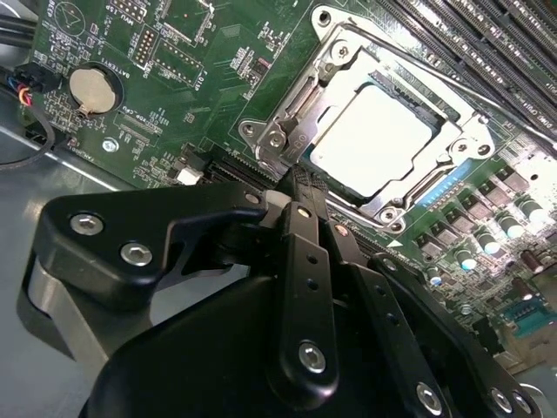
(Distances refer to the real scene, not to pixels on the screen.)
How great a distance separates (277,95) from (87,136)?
0.096m

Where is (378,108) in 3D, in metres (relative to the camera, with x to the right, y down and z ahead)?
(0.042, -0.041, 0.142)

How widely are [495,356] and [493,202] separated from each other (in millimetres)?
102

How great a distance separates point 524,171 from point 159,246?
17.1 cm

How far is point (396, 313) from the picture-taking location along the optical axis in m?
0.087

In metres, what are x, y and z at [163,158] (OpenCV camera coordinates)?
(-0.057, -0.025, 0.172)

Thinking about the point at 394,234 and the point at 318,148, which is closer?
the point at 318,148

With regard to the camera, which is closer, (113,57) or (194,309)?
(194,309)

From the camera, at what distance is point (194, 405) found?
0.053 metres

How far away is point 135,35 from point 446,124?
0.136 meters

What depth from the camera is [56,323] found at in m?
0.071

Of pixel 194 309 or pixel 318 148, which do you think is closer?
pixel 194 309

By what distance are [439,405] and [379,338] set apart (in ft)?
0.054

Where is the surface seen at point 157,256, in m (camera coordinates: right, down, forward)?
(-0.025, 0.010, 0.073)

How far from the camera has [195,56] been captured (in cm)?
14.4

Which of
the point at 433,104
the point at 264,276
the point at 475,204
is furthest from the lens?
the point at 475,204

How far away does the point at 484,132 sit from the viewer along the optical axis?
15.2cm

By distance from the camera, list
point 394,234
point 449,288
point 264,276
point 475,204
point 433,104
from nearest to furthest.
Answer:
point 264,276 → point 433,104 → point 475,204 → point 394,234 → point 449,288

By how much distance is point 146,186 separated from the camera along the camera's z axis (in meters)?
0.182

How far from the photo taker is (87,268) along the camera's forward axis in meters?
0.065

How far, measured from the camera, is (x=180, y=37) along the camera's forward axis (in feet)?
0.461

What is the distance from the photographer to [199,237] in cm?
9.5

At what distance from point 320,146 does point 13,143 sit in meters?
0.143
